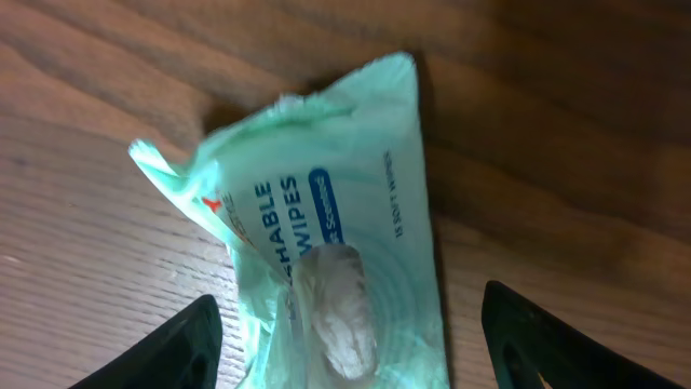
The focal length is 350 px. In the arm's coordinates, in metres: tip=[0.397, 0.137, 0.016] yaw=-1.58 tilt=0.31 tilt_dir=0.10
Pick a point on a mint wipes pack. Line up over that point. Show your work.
Mint wipes pack: at (298, 184)
Going straight down, the gripper lands at: (341, 321)
Error right in the picture ~ -0.011 m
Error up in the picture ~ 0.038 m
Picture right, in the arm's axes = (cos(yaw), sin(yaw)) = (cos(-1.58), sin(-1.58)) = (-0.009, -1.000)
Picture up, in the arm's axes = (-sin(yaw), cos(yaw)) = (1.000, -0.009)
Move = error right * picture right + error up * picture up = -0.011 * (-0.009, -1.000) + 0.038 * (1.000, -0.009) = (0.038, 0.011) m
New position = tip + move = (0.397, 0.137) + (0.038, 0.011) = (0.435, 0.148) m
Length of the move = sqrt(0.038**2 + 0.011**2) = 0.040 m
Lined up to begin with (within 0.02 m)? 0.040 >= 0.02, so no
